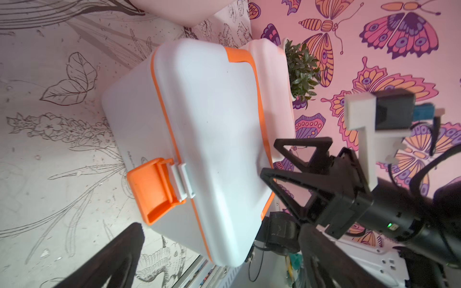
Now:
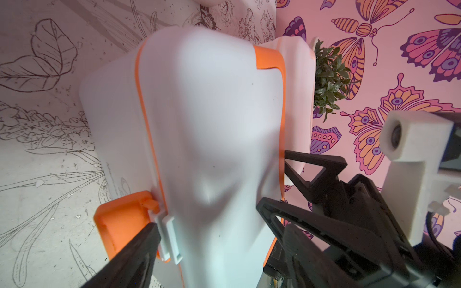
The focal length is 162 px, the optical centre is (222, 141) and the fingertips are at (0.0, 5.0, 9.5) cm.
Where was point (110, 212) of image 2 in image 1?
[139, 173]
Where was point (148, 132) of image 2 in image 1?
[162, 109]
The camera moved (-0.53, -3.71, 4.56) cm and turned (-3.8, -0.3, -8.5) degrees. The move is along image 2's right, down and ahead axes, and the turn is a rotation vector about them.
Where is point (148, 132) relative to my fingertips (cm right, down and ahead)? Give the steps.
In image 1: (162, 109)
Lens distortion: small
Corrected for the turn = (162, 109) rotated by (3.8, 0.3, 8.5) degrees = (168, 89)
Shift in y = 89 - 132 = -43 px
Pixels from centre = 89 - 141 = -52 px
Depth = (focal length * move down - pixels from centre * move ahead) / shift = (162 * (-3.71) - (-52) * 4.56) / (-43) = (-601.02 - (-237.12)) / (-43) = -363.9 / (-43) = 8.5 cm
Right of the camera = (x - centre x) * depth / focal length = (148 - 222) * 8.5 / 162 = -3.9 cm
Down from the camera = (y - centre y) * depth / focal length = (132 - 141) * 8.5 / 162 = -0.5 cm
From the fingertips = (right, down, depth) - fingertips = (-3.9, -0.5, 8.5) - (0.0, 5.0, 9.5) = (-3.9, -5.5, -1.0) cm
Between the fingers? no
